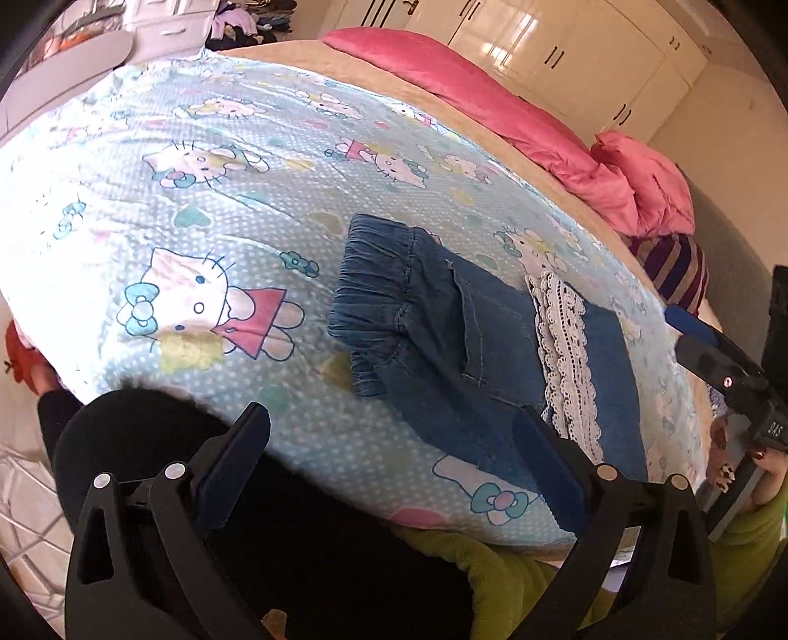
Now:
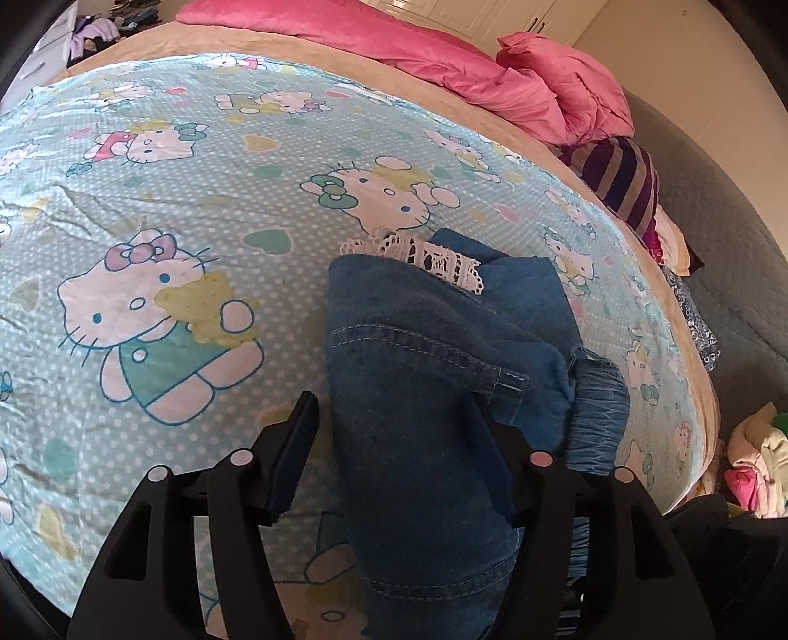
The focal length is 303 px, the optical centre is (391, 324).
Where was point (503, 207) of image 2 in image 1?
[589, 279]
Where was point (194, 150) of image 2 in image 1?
[425, 185]
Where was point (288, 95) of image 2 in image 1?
[462, 162]
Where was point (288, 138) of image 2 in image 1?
[477, 199]
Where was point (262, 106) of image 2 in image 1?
[451, 167]
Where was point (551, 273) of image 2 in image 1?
[616, 320]
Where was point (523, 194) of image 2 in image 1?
[601, 273]
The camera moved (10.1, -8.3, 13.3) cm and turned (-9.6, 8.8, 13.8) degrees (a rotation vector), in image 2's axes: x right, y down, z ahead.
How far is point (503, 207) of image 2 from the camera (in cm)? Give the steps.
Same point in image 1: (589, 279)
Lens distortion: too large to triangulate
Depth: about 30.1 cm
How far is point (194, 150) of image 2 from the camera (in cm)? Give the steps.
Same point in image 1: (425, 185)
Lens distortion: too large to triangulate
Depth: about 17.2 cm
